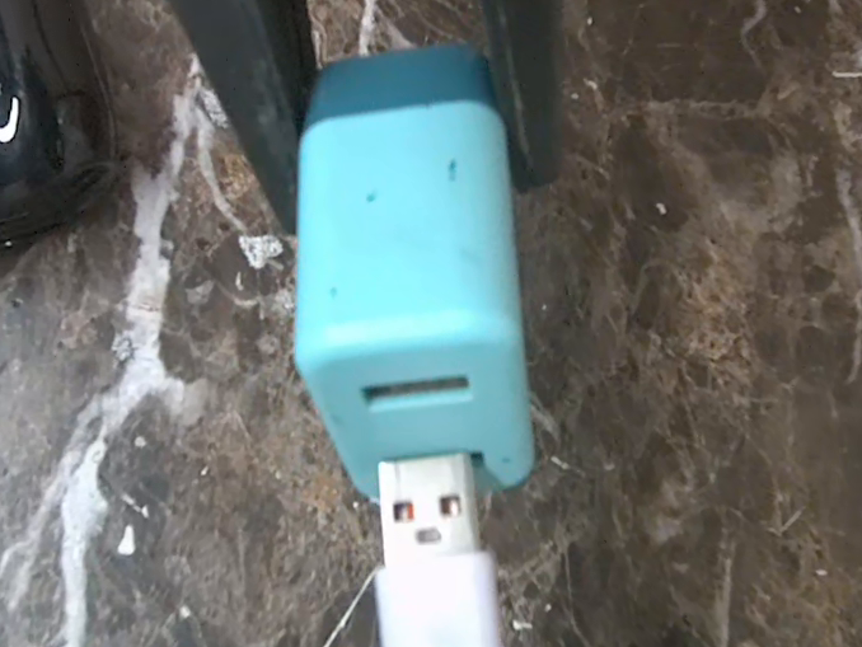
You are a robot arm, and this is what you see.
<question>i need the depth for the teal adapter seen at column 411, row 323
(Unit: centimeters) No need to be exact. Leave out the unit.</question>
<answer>9</answer>
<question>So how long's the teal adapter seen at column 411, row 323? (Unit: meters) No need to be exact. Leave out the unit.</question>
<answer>0.05</answer>
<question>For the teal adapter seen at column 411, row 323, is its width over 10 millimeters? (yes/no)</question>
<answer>Yes</answer>
